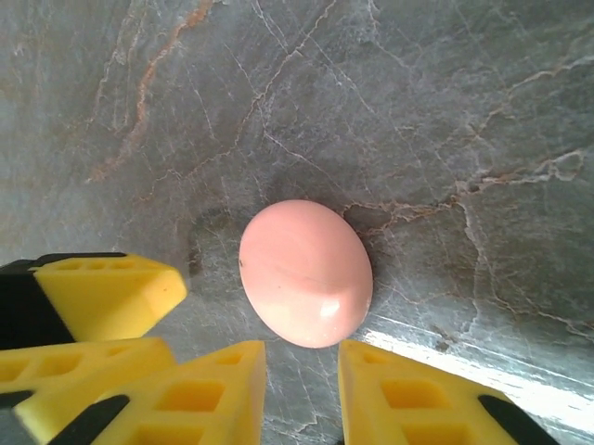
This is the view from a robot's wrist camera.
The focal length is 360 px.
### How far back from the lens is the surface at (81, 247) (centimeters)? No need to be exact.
approx. 28 centimeters

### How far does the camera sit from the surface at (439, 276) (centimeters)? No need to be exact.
approx. 10 centimeters

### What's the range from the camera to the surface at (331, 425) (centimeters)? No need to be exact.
approx. 15 centimeters

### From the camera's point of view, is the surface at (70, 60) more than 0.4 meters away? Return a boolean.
false

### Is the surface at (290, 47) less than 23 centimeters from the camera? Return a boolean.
true

